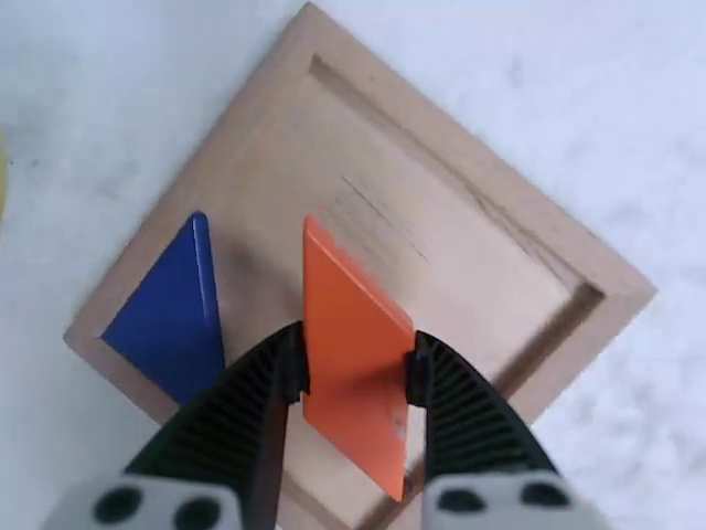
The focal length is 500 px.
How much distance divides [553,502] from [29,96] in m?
0.16

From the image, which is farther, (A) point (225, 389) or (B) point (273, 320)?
(B) point (273, 320)

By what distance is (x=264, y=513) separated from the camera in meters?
0.09

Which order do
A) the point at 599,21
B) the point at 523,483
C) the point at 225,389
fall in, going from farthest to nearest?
the point at 599,21
the point at 225,389
the point at 523,483

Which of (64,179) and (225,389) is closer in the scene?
(225,389)

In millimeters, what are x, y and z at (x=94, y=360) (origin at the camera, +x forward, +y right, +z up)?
(148, -80, -28)

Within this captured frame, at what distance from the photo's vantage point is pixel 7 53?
0.14 meters

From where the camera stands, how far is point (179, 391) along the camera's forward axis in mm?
149

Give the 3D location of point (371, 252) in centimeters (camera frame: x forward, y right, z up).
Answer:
(14.1, 0.2, 0.4)

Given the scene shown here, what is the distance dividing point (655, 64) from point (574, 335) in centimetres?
7.5

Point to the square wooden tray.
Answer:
(485,173)

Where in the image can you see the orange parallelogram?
(341, 298)

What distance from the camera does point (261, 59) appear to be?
0.13m

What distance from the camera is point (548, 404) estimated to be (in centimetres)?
14.4

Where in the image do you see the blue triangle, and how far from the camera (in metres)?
(167, 309), 0.145 metres

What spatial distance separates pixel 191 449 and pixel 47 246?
0.297ft

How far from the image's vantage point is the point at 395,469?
130 mm

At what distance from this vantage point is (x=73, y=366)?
148mm

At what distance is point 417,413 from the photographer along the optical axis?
0.476 feet

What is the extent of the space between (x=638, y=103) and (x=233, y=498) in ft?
0.44
